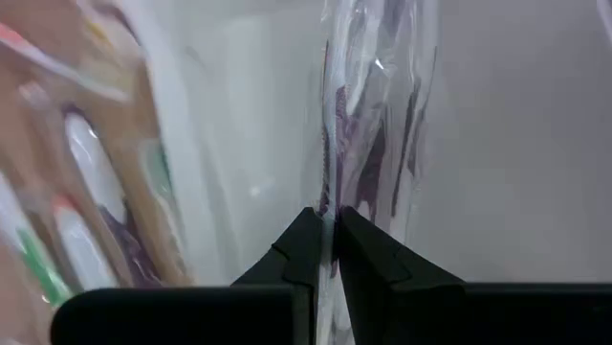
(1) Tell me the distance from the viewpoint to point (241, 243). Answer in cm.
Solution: The depth is 15.4 cm.
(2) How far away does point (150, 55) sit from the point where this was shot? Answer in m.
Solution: 0.162 m.
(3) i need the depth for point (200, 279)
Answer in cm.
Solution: Looks like 15.2 cm.
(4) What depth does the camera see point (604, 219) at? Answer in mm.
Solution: Depth: 155 mm.
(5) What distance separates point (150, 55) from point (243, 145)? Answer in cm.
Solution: The distance is about 6.9 cm.
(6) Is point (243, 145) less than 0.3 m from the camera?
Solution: yes
